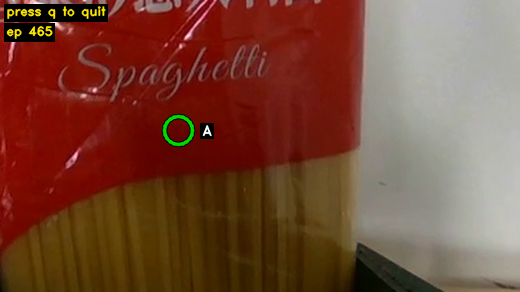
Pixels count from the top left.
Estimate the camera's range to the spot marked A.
10.6 cm.
